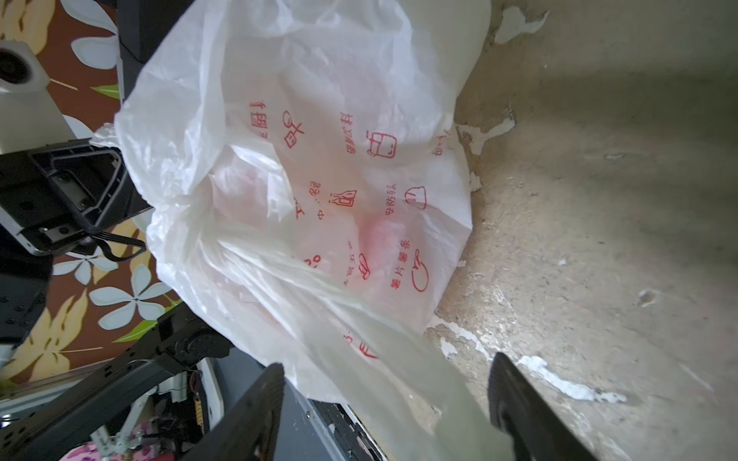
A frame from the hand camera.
**How far back from the lens is the spot at pixel (x=122, y=35) in m? Digits only.**
0.325

**What is the distance between the camera and the spot at pixel (x=619, y=387) in m? Digits only.**
0.142

**What's the 3D distance the spot at pixel (x=191, y=179) to the spot at pixel (x=566, y=292) in m? Digits only.**
0.205

**Could you estimate how far the spot at pixel (x=191, y=179) is from the camera in m? Digits only.**
0.101

**Please verify whether the lens is less than 0.27 m from the spot at pixel (x=566, y=292).**
yes

**Any idea how far the spot at pixel (x=122, y=35) is from the spot at pixel (x=540, y=200) in m? Digits only.**
0.496

